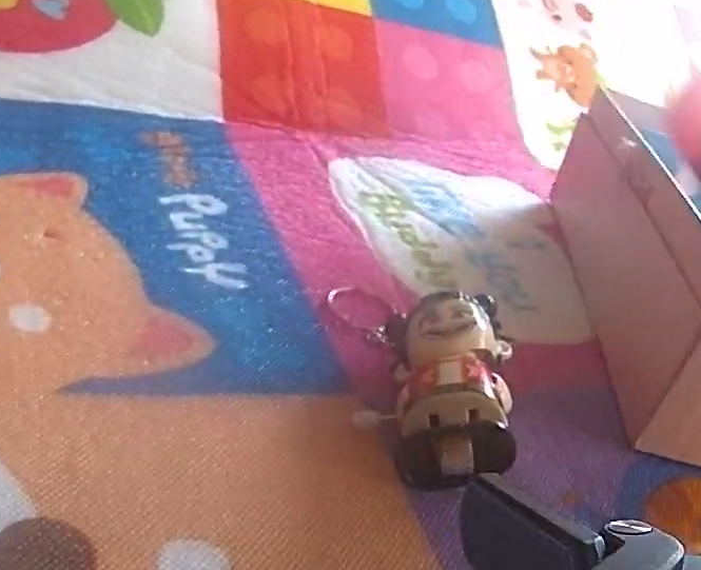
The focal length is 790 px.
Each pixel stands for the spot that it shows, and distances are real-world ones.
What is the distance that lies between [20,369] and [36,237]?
2.73 inches

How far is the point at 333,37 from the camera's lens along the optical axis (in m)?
0.436

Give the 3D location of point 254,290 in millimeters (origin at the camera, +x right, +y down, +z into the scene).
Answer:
(-32, 2, 263)

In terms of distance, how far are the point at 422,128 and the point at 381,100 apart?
28 millimetres

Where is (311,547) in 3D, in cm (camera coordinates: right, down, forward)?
(-0.8, 6.1, 17.8)

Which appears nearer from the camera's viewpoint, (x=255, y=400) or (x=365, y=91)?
(x=255, y=400)

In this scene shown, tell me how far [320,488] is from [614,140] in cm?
22.0

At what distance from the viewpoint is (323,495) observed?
19.3 centimetres

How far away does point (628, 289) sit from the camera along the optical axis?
28.2 cm

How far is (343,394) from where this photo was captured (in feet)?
0.755

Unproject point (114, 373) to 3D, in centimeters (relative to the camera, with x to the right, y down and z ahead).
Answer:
(-6.4, 2.4, 20.8)

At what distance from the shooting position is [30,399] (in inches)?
7.46

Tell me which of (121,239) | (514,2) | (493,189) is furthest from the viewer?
(514,2)

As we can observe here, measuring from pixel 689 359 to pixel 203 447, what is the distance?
0.145m

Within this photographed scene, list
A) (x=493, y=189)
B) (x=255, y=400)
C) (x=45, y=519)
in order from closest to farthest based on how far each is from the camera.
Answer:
(x=45, y=519)
(x=255, y=400)
(x=493, y=189)

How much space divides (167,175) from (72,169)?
0.039m

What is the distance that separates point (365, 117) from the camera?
16.76 inches

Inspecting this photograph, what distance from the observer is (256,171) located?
1.128 feet

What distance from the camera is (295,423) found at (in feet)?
0.700

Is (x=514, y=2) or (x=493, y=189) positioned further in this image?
(x=514, y=2)

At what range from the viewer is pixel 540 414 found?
0.815 ft

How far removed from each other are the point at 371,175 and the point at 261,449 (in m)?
0.200

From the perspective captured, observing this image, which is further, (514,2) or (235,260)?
(514,2)
